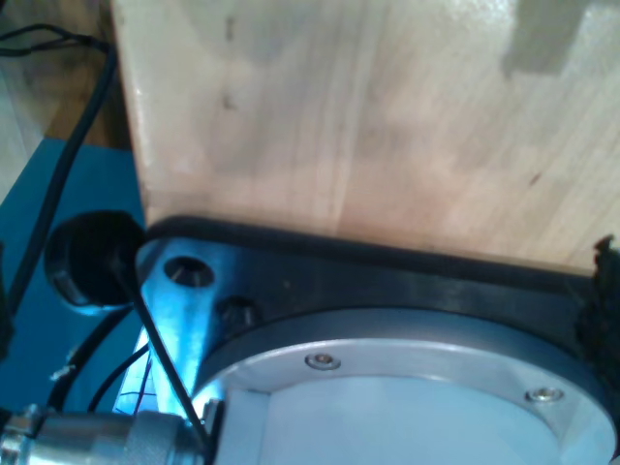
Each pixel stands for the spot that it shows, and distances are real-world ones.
Give an estimate of the distance between pixel (386, 349) and pixel (608, 173). A rough figure will do. Don't use digits.

Six centimetres

I'd like to know which is nearer the camera: pixel (608, 173) or pixel (572, 274).

Pixel (608, 173)

distance from pixel (572, 274) to pixel (190, 410)? A rough figure will do. Don't use digits.

Nine centimetres

i need the depth for pixel (190, 410)
A rough figure will do. Don't use digits.

Fourteen centimetres

So how far away from us is pixel (547, 186) in this picture? A rough figure will do. Don't use digits.

Eleven centimetres

How much distance separates the camera from pixel (386, 349)? A rough figure will do. Don't use digits.

Thirteen centimetres

what is distance of pixel (421, 444) to the camera
A rough figure will do. Don't use digits.

Thirteen centimetres

How far is pixel (540, 49) from pixel (421, 444)? A rough figure will do. Don't use digits.

Eight centimetres

